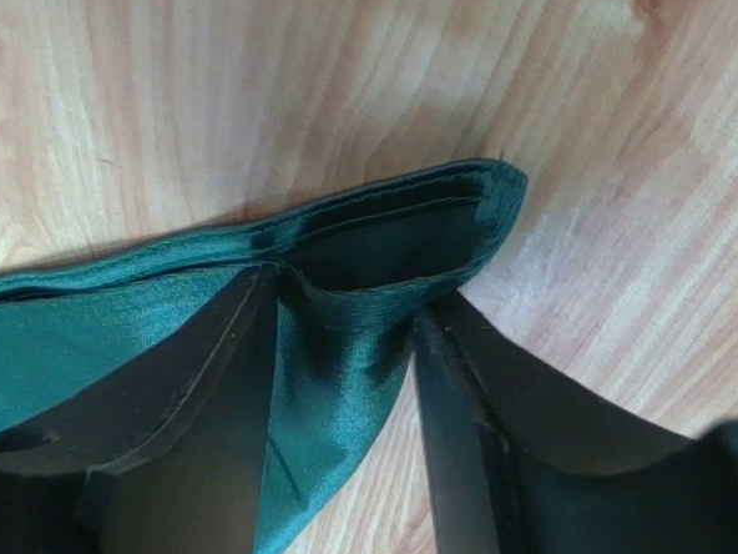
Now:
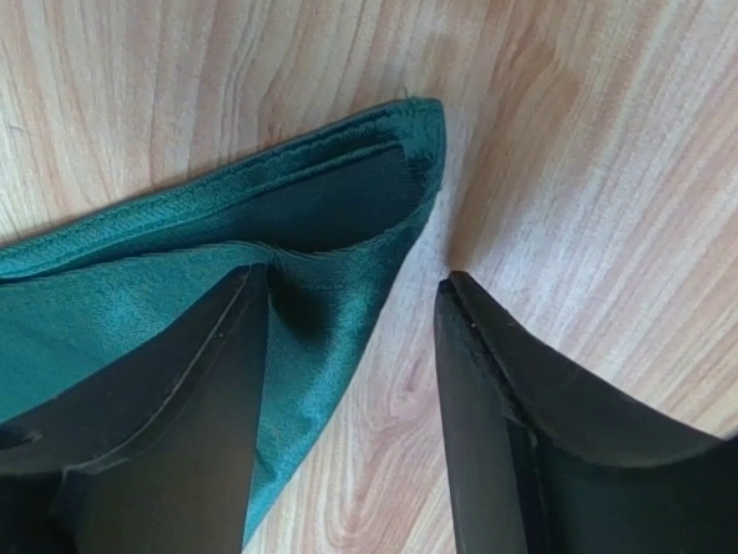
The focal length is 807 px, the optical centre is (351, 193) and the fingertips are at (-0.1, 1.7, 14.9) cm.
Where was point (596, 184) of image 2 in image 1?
[711, 261]
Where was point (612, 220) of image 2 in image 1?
[721, 296]
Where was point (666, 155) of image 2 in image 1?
out of view
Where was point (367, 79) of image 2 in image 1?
[486, 144]
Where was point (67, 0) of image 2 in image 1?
[179, 44]
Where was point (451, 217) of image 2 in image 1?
[553, 281]
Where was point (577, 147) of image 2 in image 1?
[697, 225]
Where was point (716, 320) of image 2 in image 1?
out of view
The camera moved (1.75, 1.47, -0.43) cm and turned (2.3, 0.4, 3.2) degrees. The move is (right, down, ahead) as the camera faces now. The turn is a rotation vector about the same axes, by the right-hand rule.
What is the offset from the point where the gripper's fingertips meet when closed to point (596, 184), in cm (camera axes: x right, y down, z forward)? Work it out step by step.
Match in image 1: (711, 261)
Lens distortion: small
With the camera's turn undone = (711, 261) rotated by (-2.3, -0.4, -3.2) degrees = (710, 273)
Parallax in x = 710 - 596 = 114 px
Pixels from centre = 710 - 351 = 359 px
Depth = (focal length * move right - pixels from centre * move ahead) / parallax = (807 * 1.75 - 359 * (-0.43)) / 114 = (1412.25 - (-154.37)) / 114 = 1566.62 / 114 = 13.7 cm
Right of the camera = (x - centre x) * depth / focal length = (596 - 351) * 13.7 / 807 = 4.2 cm
Down from the camera = (y - centre y) * depth / focal length = (184 - 193) * 13.7 / 807 = -0.2 cm
Offset = (right, down, depth) - fingertips = (4.2, -0.2, 13.7) - (-0.1, 1.7, 14.9) = (4.3, -1.9, -1.2) cm
Between the fingers? no
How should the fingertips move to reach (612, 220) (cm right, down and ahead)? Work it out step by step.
Match in image 1: (721, 296)
Lens distortion: small
With the camera's turn undone = (721, 296) rotated by (-2.3, -0.4, -3.2) degrees = (722, 308)
Parallax in x = 722 - 612 = 110 px
Pixels from centre = 722 - 351 = 371 px
Depth = (focal length * move right - pixels from centre * move ahead) / parallax = (807 * 1.75 - 371 * (-0.43)) / 110 = (1412.25 - (-159.53)) / 110 = 1571.78 / 110 = 14.3 cm
Right of the camera = (x - centre x) * depth / focal length = (612 - 351) * 14.3 / 807 = 4.6 cm
Down from the camera = (y - centre y) * depth / focal length = (220 - 193) * 14.3 / 807 = 0.5 cm
Offset = (right, down, depth) - fingertips = (4.6, 0.5, 14.3) - (-0.1, 1.7, 14.9) = (4.7, -1.2, -0.6) cm
Between the fingers? maybe
